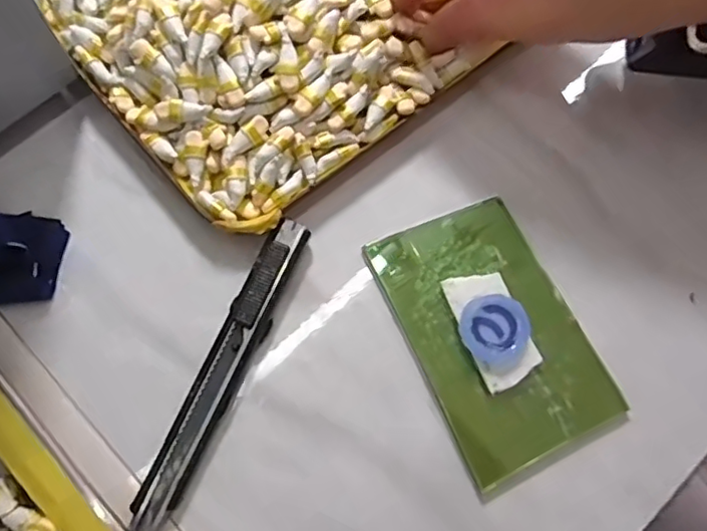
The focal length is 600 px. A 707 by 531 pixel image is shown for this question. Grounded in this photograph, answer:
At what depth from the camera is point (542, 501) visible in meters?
0.229

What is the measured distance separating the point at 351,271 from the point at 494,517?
0.360 ft

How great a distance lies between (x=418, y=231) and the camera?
10.05 inches

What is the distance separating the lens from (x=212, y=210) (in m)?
0.240

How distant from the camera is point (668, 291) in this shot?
257 millimetres

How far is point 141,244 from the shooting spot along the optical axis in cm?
24.7

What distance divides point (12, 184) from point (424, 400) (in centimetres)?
18.9

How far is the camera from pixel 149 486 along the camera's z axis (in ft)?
0.706

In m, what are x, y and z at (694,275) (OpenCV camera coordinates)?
(0.145, 0.005, 0.261)

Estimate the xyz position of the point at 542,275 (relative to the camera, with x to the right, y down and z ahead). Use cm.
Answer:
(7.8, 0.4, 25.2)

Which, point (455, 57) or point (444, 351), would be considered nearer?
point (444, 351)

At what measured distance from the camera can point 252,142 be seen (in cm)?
24.2

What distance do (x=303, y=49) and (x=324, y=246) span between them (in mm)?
80

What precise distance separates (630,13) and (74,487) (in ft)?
0.828

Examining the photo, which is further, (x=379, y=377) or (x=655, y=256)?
(x=655, y=256)

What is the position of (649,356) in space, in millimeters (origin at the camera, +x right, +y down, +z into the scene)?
(119, 37, 245)

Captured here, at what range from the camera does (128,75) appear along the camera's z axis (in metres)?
0.247

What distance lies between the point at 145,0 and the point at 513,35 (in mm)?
147

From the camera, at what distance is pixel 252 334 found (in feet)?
0.761

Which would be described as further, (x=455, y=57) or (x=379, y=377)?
(x=455, y=57)

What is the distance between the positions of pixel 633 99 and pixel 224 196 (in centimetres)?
19.1
